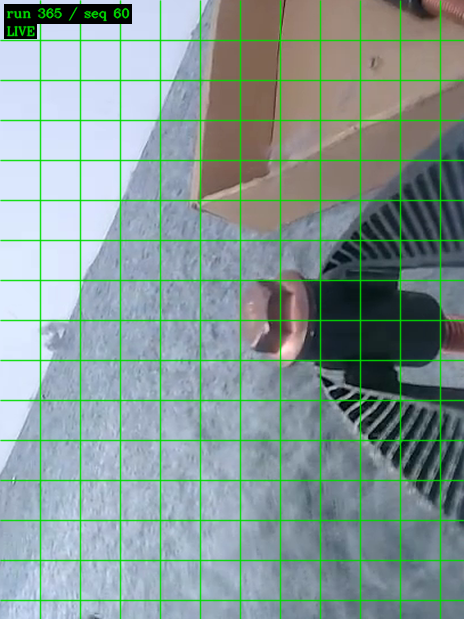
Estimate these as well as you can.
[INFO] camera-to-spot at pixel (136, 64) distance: 37.1 centimetres
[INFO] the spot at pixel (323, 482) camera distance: 19.0 centimetres
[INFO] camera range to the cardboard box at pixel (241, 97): 24.4 centimetres
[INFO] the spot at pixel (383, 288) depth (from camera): 11.8 centimetres
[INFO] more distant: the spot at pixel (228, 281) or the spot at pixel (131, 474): the spot at pixel (131, 474)
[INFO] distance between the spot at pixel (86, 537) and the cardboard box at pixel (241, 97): 29.3 centimetres
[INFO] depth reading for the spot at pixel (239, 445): 23.3 centimetres
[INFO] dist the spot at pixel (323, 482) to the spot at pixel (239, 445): 5.3 centimetres
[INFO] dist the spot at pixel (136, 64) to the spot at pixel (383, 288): 32.5 centimetres
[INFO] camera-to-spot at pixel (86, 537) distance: 34.8 centimetres
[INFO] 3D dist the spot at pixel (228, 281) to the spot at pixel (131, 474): 13.6 centimetres
